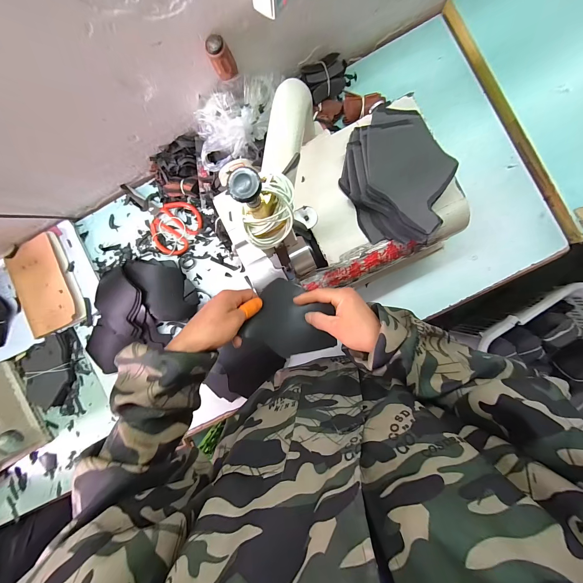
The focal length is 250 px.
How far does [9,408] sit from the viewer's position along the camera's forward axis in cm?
54.4

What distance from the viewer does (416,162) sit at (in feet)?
1.14

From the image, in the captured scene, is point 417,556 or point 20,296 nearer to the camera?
point 417,556

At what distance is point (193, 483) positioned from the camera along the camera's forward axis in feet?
1.01

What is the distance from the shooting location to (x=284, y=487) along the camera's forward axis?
0.23 metres

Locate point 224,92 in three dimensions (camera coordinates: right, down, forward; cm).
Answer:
(-11.1, -33.1, 42.3)

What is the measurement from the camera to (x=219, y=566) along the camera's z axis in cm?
19.9

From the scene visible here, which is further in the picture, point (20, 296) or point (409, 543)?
point (20, 296)

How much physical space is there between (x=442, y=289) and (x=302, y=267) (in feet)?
1.03

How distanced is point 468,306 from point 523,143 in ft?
2.72

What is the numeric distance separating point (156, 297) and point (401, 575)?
21.20 inches

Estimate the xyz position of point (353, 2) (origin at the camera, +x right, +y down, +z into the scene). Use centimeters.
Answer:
(10.9, -50.7, 44.7)

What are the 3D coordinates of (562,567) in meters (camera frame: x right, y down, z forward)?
(0.156, 0.159, 0.147)

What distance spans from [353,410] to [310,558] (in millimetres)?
162

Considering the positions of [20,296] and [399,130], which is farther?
[20,296]

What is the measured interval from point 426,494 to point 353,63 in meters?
0.70

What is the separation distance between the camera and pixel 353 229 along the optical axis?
0.38m

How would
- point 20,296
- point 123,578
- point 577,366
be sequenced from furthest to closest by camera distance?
point 577,366 > point 20,296 > point 123,578

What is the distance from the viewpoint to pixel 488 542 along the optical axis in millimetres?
159

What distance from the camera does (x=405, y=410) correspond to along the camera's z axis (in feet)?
0.87

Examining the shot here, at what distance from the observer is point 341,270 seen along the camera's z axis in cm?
38.8

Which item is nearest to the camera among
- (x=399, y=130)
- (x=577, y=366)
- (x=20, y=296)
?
(x=399, y=130)

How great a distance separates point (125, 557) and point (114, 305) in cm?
44.8
